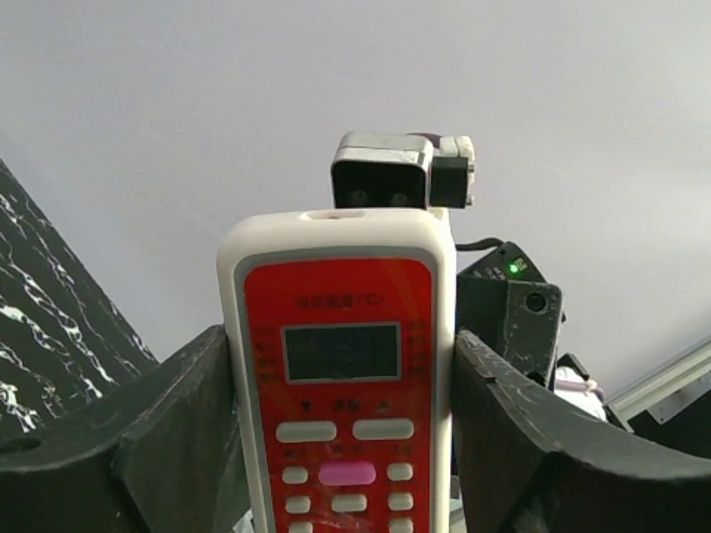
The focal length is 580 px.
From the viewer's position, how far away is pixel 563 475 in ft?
0.23

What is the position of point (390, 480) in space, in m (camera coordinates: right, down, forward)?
(0.009, 0.054, 0.145)

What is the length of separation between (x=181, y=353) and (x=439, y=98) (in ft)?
2.27

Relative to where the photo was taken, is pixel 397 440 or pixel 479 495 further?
pixel 397 440

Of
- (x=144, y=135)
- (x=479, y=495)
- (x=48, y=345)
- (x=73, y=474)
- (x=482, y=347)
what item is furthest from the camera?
(x=144, y=135)

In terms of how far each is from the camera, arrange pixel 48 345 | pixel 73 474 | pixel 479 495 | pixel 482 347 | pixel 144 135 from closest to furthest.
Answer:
pixel 73 474 < pixel 479 495 < pixel 482 347 < pixel 48 345 < pixel 144 135

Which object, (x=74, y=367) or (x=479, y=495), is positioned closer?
(x=479, y=495)

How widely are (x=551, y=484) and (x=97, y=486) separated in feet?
0.18

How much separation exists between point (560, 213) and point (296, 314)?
733mm

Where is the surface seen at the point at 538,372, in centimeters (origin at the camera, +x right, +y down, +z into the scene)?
(6.9, 4.0, 22.0)

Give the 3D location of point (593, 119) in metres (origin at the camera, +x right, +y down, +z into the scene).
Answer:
(0.318, -0.197, 0.774)

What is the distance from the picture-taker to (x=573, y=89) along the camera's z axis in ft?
2.51

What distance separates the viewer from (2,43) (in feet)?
2.33

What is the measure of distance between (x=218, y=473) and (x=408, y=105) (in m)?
0.69

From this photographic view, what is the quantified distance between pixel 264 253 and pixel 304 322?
1.8cm

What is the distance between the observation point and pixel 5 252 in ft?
1.87

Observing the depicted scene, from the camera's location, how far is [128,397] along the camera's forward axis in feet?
0.32

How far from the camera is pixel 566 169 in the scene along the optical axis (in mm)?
785

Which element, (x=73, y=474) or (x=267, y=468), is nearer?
(x=73, y=474)

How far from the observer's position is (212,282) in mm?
782

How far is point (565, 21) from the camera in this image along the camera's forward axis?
74.6 cm

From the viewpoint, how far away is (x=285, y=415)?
13.9cm

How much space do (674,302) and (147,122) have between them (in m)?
0.77
